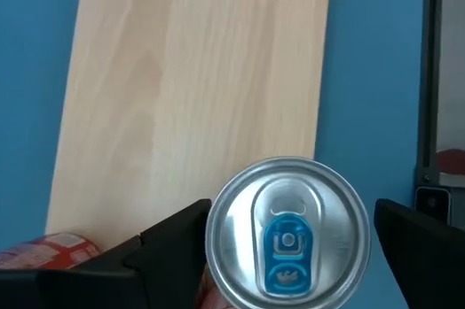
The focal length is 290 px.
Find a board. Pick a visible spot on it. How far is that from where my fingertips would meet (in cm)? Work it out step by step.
Where the fingertips would meet: pixel (294, 211), depth ~ 11.0 cm
Board: pixel (194, 105), depth ~ 21.9 cm
Forward = object depth - fingertip depth = 21.9 - 11.0 = 10.9 cm
Right of the fingertips ~ -6.6 cm
Down from the fingertips ~ -6.2 cm
Straight-line distance = sqrt(forward**2 + right**2 + down**2) = sqrt(10.9**2 + (-6.6)**2 + (-6.2)**2) = 14.2 cm
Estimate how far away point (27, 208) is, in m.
0.251
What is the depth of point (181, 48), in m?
0.221
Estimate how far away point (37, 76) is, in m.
0.257
